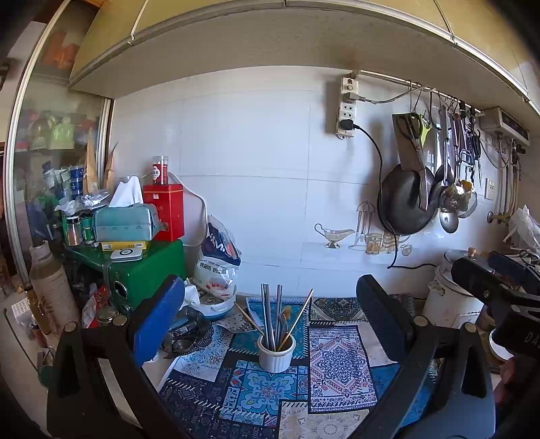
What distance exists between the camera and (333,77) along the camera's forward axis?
0.54m

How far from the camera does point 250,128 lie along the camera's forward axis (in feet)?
2.04

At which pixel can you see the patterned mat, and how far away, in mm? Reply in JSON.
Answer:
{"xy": [338, 365], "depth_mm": 446}

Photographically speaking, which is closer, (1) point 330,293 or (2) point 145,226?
(2) point 145,226

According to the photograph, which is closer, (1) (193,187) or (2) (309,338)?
(2) (309,338)

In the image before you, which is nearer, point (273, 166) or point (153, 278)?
point (153, 278)

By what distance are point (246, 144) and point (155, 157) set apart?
1.073 ft

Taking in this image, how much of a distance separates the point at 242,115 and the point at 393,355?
2.269 feet

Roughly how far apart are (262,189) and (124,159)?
626mm

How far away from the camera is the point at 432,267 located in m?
0.62

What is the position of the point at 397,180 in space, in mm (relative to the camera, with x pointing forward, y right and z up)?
(516, 370, 107)

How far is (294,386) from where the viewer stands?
38.4 centimetres

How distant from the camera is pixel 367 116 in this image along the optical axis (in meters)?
0.55

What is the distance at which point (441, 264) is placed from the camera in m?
0.53

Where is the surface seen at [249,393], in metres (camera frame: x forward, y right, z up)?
(0.357, -0.049, -0.417)

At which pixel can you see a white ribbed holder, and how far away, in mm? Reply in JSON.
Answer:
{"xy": [276, 354], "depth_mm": 404}

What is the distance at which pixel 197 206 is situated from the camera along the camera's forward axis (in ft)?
2.29

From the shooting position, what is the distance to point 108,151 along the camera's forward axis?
0.71 meters

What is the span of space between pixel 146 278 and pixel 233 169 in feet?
1.41
